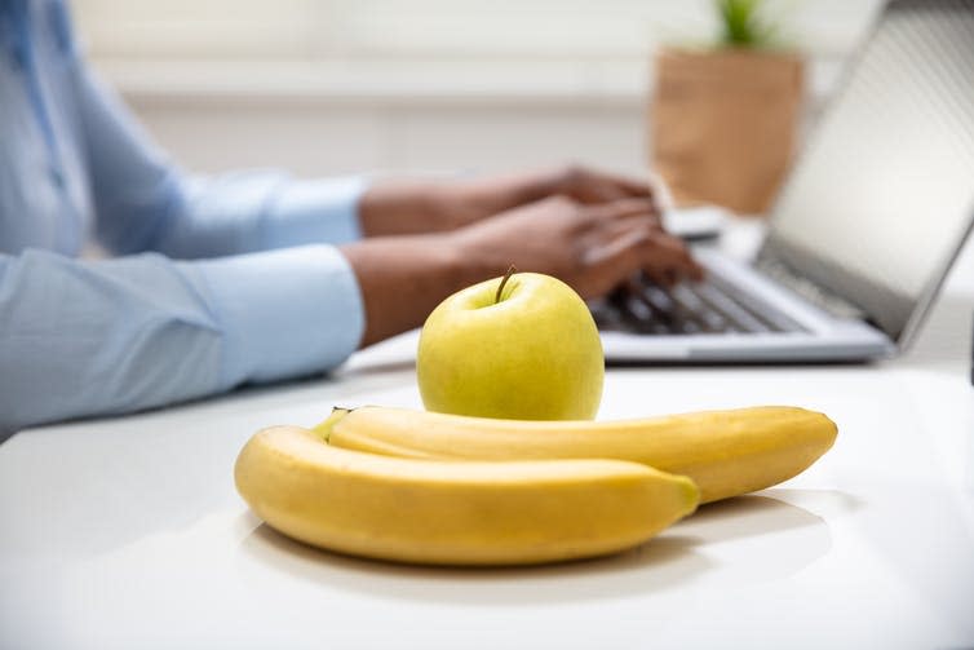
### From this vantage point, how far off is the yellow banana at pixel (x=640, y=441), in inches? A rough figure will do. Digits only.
29

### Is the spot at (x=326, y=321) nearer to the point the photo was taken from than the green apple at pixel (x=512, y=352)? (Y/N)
N

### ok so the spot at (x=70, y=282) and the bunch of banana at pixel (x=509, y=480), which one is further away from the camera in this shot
spot at (x=70, y=282)

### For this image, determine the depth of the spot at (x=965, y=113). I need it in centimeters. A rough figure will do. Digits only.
103

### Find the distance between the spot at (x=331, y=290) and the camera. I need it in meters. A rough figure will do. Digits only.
0.99

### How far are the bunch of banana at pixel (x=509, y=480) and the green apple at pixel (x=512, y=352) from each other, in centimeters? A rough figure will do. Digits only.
9

